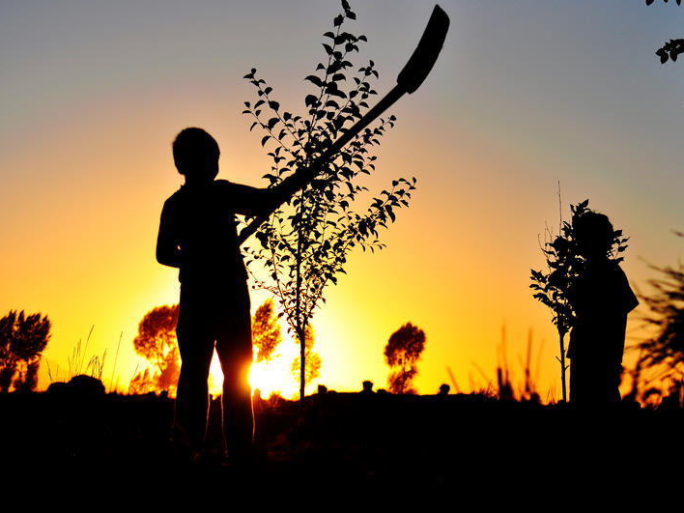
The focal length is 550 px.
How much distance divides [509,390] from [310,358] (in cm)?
3772

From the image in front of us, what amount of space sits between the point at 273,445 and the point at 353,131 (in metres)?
3.47

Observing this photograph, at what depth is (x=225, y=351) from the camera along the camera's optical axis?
4041 millimetres

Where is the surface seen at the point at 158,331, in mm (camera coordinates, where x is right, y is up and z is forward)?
(-16588, -6824, 50615)

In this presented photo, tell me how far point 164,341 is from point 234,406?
48.8 metres

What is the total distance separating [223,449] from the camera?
4569mm

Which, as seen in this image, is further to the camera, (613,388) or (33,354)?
(33,354)

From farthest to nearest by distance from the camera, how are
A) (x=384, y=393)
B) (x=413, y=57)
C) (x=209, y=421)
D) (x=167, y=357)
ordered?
(x=167, y=357) > (x=384, y=393) > (x=209, y=421) > (x=413, y=57)

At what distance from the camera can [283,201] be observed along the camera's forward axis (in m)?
4.12

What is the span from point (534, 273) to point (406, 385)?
324 centimetres

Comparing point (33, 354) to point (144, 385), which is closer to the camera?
point (144, 385)

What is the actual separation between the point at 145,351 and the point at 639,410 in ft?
167

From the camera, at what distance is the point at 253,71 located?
8.12 meters

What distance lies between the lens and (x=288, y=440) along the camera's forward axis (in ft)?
20.0

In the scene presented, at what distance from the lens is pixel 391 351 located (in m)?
35.9

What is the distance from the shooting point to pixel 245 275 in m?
4.15

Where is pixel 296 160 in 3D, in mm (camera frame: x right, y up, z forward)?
(-670, 1402, 8103)

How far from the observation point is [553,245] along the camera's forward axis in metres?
9.76

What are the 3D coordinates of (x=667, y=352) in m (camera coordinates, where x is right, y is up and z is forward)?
(1.05, -0.31, 1.75)

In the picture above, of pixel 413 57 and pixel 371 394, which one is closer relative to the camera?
pixel 413 57

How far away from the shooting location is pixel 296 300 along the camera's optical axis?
8.66 metres

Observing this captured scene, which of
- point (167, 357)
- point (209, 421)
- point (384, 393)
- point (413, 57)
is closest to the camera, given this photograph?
point (413, 57)

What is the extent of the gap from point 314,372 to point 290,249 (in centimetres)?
3369
